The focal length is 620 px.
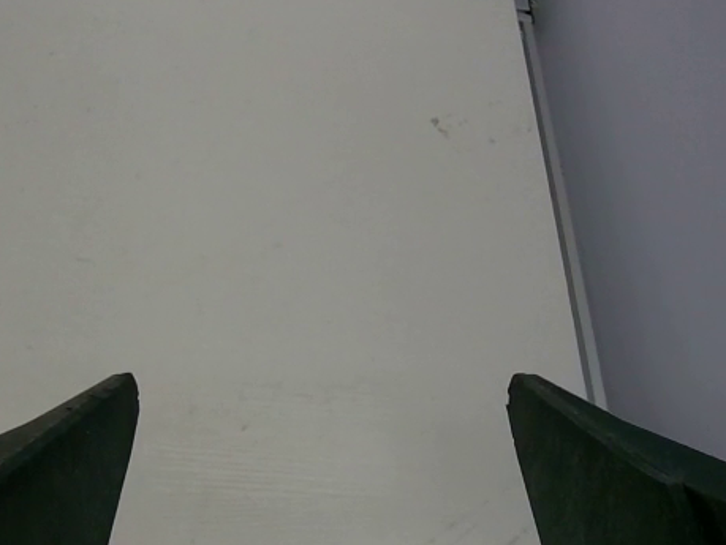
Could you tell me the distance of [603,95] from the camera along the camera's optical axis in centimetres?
59.5

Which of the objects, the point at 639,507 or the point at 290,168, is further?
the point at 290,168

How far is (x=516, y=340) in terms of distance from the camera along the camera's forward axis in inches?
19.81

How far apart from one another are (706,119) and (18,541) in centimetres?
50.3

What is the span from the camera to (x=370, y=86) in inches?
23.54

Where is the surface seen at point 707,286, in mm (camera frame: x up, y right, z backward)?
(-10, 239, -442)

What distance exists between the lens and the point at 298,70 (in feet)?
1.934

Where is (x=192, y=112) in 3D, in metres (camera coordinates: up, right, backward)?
(0.140, -0.150, -0.541)

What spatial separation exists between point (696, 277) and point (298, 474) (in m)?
0.314

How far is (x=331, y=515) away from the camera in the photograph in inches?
16.26

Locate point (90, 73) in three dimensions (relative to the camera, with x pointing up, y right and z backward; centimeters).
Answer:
(17.6, -24.1, -53.9)

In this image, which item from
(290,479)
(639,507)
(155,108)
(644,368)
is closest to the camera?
(639,507)

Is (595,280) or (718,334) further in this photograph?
(595,280)

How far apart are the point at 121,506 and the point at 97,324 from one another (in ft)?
0.424

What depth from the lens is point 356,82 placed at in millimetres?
596

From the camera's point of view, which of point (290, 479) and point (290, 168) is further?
point (290, 168)

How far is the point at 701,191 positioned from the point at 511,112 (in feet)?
0.696

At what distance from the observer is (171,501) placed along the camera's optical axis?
396 millimetres

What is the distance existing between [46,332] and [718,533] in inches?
17.54

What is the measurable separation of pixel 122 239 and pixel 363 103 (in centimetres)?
25.4

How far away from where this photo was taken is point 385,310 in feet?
1.612

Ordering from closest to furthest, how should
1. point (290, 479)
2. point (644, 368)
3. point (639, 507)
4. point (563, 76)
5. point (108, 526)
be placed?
point (639, 507), point (108, 526), point (290, 479), point (644, 368), point (563, 76)

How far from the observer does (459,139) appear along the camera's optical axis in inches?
23.20
